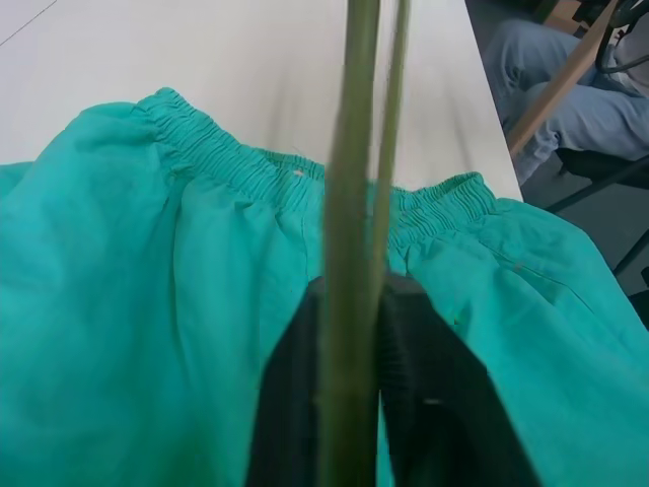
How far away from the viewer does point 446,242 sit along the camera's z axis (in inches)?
8.40

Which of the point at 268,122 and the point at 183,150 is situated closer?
the point at 183,150

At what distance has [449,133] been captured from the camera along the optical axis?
307mm

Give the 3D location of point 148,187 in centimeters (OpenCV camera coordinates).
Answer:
(-7.6, -2.5, 17.2)

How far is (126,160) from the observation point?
0.558 feet

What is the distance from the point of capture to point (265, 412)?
0.07 meters

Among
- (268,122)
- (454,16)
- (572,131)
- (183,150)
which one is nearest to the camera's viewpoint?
(183,150)

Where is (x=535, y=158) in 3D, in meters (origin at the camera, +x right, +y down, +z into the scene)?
(0.508, -0.209, 0.948)

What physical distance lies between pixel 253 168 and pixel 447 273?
10.8cm

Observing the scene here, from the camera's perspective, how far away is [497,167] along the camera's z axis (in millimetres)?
296

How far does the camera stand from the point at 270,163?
202 mm

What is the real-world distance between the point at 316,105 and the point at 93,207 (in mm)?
184

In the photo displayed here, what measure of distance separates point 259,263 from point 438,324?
10.1 cm

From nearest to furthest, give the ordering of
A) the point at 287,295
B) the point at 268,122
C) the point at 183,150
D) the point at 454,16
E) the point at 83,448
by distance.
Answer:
1. the point at 83,448
2. the point at 287,295
3. the point at 183,150
4. the point at 268,122
5. the point at 454,16

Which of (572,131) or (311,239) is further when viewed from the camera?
(572,131)

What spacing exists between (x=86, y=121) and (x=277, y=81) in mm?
160

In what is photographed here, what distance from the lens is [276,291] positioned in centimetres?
15.5

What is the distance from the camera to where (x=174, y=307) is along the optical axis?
6.18 inches

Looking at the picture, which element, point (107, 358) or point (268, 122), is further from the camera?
point (268, 122)

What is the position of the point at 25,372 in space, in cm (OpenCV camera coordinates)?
(-8.7, 3.7, 11.4)

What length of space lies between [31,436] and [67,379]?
1.7 cm

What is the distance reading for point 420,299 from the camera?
76 mm

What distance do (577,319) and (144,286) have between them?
18.1 centimetres
